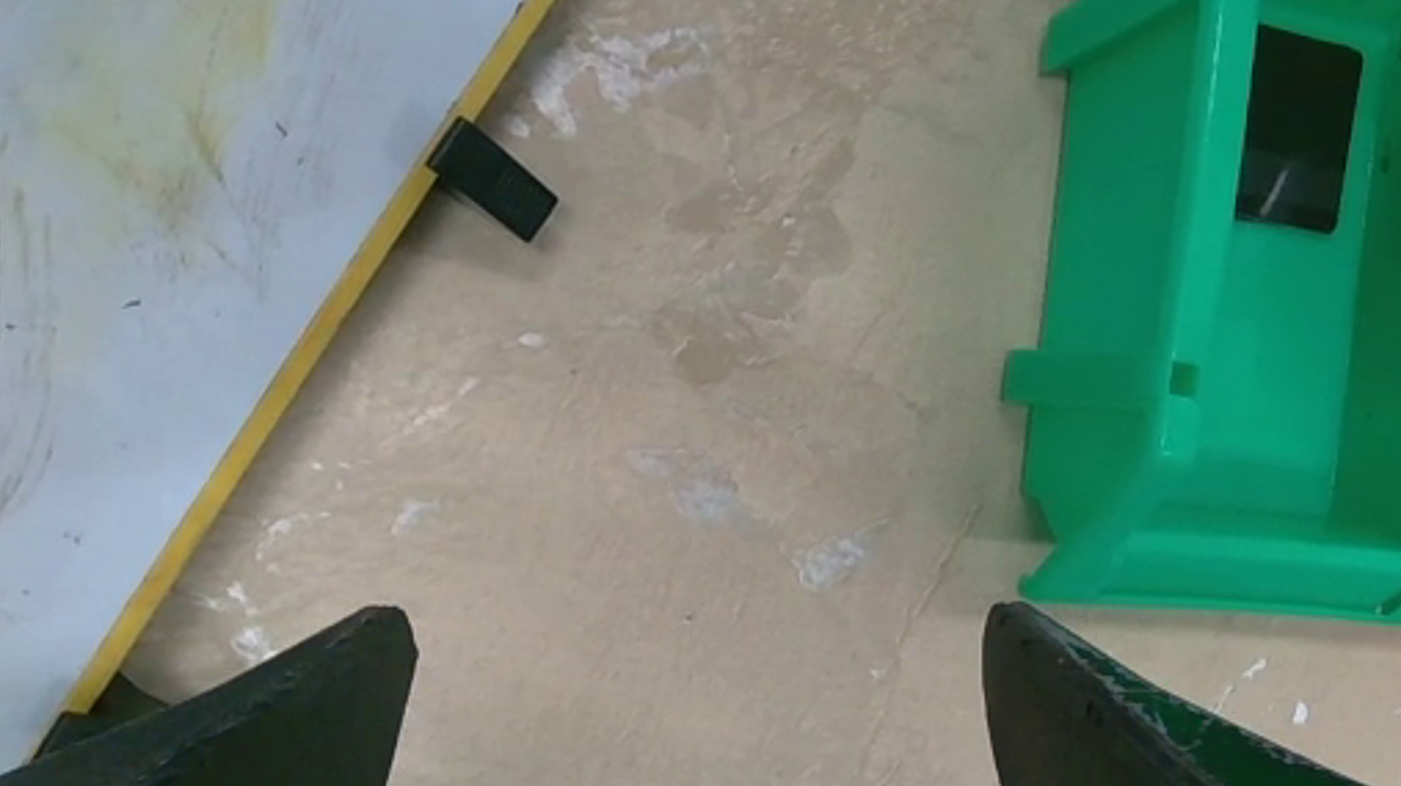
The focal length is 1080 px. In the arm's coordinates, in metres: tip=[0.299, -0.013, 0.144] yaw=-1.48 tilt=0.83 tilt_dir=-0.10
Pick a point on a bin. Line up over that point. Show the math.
Bin: pixel (1319, 381)
Where the gripper would land: (611, 536)
Error right in the image ≈ 0.208 m
Error up in the image ≈ 0.040 m
Image right, in the arm's axes = (cos(yaw), sin(yaw)) = (cos(-1.48), sin(-1.48)) = (0.091, -0.996)
Image up, in the arm's axes = (-sin(yaw), cos(yaw)) = (0.996, 0.091)
Move = error right · image right + error up · image up = 0.208 · (0.091, -0.996) + 0.040 · (0.996, 0.091) = (0.059, -0.204) m
Goal = tip + move = (0.299, -0.013) + (0.059, -0.204) = (0.358, -0.217) m
Distance to move = √(0.059² + (-0.204)²) = 0.212 m
Lined up already (within 0.02 m)? 0.212 ≥ 0.02, so no
